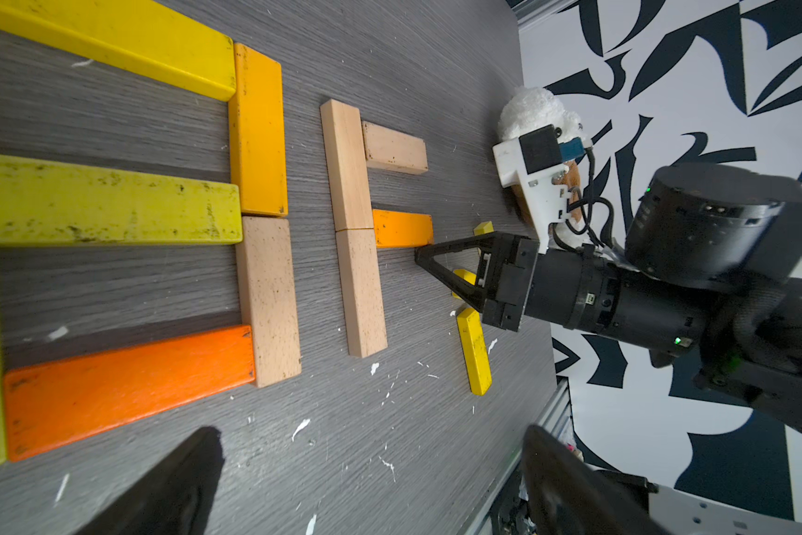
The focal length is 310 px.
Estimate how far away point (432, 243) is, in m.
0.317
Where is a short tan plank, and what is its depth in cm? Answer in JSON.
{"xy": [263, 251], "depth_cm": 17.9}
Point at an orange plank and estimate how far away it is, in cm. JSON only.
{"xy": [71, 399], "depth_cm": 11.8}
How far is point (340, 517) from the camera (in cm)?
22.2
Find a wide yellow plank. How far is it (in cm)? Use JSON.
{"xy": [52, 202], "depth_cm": 11.8}
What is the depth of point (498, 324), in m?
0.237
